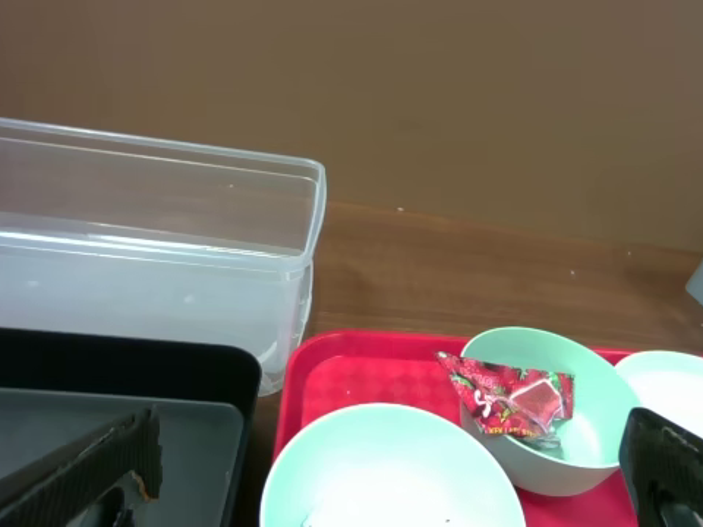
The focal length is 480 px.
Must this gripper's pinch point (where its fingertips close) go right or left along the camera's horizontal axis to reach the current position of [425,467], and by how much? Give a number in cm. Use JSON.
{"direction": "right", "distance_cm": 3.4}

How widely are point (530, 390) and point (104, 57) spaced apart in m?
0.55

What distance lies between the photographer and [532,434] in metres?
0.27

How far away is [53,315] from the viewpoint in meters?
0.32

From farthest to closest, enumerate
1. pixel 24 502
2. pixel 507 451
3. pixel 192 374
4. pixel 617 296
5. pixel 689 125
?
pixel 689 125
pixel 617 296
pixel 192 374
pixel 507 451
pixel 24 502

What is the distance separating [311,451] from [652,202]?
0.56 meters

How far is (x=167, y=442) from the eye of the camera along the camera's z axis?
0.919 feet

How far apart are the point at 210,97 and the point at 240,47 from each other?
0.223ft

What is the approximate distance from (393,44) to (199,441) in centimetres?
43.2

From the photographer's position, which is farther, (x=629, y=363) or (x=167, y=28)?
(x=167, y=28)

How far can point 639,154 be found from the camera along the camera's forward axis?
0.55m

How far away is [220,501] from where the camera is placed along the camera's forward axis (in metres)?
0.25

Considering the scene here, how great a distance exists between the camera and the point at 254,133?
0.58 meters

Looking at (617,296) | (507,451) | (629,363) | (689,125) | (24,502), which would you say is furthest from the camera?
(689,125)

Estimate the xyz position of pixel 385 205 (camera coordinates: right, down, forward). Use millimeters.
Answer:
(45, -74, 610)

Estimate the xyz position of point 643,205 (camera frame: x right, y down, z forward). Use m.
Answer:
(0.379, -0.075, 0.582)

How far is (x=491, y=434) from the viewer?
0.846 feet

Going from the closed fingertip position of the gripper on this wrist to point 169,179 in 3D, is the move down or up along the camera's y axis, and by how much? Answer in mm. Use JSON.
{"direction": "up", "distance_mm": 109}

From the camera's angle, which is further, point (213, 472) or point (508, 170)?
point (508, 170)

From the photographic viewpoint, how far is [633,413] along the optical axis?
8.7cm

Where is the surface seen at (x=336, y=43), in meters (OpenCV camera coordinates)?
(-0.016, -0.239, 0.517)

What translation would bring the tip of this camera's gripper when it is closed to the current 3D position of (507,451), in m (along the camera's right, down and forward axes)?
(0.079, 0.071, 0.163)

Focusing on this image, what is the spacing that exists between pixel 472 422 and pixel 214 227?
0.30 metres

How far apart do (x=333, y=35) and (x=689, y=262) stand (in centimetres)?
52.2

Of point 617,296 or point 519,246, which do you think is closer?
point 617,296

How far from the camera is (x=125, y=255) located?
0.890 feet

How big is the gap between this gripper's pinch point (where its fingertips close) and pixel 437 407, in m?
0.24
